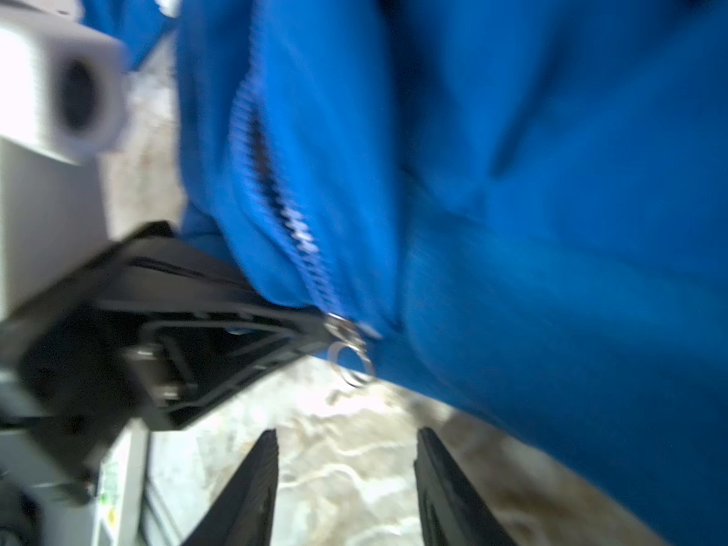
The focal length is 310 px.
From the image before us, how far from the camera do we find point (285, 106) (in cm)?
7.5

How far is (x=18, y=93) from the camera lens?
0.227ft

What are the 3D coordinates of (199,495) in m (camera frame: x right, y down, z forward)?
(-0.110, 0.138, 0.199)

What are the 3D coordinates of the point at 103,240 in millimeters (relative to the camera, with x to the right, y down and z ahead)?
(-107, -13, 119)

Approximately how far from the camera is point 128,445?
23.8cm

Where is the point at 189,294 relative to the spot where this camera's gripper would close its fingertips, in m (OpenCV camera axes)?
(-0.055, -0.043, 0.011)

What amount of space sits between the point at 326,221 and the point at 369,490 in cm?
10.1

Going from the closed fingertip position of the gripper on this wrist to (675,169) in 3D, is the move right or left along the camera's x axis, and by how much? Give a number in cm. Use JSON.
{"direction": "right", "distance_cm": 6.0}

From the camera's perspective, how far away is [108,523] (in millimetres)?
241

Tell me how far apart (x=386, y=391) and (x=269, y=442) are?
0.049 metres

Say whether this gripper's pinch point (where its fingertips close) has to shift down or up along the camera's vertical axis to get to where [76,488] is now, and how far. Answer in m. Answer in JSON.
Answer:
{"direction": "down", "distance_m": 0.017}

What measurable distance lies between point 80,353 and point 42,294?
0.026 metres

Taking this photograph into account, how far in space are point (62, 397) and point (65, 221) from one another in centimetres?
5.5

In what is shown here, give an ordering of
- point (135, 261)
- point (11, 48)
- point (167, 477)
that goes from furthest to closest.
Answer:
point (167, 477)
point (135, 261)
point (11, 48)

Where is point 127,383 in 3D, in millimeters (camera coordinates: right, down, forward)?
(-89, 39, 110)

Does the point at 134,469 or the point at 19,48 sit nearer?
the point at 19,48

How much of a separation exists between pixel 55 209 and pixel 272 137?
3.10 inches

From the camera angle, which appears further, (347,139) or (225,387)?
(225,387)

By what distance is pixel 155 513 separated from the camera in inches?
9.37

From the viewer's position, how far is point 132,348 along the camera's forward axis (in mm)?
104

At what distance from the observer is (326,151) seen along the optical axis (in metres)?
0.078

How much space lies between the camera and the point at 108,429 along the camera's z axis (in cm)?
10.5

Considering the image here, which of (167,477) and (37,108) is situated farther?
(167,477)

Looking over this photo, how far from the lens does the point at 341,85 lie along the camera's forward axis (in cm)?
6.7

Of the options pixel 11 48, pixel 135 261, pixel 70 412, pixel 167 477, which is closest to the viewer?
pixel 11 48

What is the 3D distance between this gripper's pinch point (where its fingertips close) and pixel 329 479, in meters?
0.054
